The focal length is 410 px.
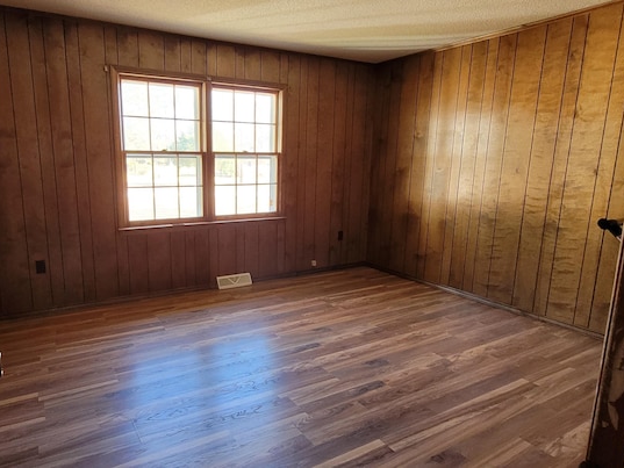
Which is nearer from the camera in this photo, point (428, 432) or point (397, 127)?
point (428, 432)

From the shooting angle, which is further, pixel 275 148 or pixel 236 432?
pixel 275 148

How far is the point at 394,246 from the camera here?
16.9 ft

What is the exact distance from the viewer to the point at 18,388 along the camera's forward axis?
2.39 meters

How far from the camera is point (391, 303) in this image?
407 cm

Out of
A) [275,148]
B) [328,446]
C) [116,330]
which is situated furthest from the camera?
[275,148]

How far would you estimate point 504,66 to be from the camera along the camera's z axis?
150 inches

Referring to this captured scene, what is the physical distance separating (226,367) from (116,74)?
2.74 metres

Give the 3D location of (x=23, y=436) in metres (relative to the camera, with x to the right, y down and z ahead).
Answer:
(-1.44, 1.01, 1.99)

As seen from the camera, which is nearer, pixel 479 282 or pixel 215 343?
pixel 215 343

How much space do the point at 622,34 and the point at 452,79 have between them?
1.45m

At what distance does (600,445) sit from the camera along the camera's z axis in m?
0.81

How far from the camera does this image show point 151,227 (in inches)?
156

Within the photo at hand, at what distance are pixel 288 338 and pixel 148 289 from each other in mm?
1722

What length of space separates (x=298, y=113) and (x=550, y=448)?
3.79 meters

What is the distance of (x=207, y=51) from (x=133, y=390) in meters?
3.16

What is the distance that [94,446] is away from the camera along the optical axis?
1.94 m

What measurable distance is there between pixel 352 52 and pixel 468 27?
1298mm

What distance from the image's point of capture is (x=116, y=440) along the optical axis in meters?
1.98

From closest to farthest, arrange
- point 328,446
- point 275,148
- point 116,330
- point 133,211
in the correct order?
point 328,446 < point 116,330 < point 133,211 < point 275,148

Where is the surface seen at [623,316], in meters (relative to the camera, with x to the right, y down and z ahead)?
(0.55, 0.15, 0.75)

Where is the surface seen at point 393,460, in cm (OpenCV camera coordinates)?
(38, 106, 194)

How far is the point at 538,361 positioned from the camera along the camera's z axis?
2966 millimetres
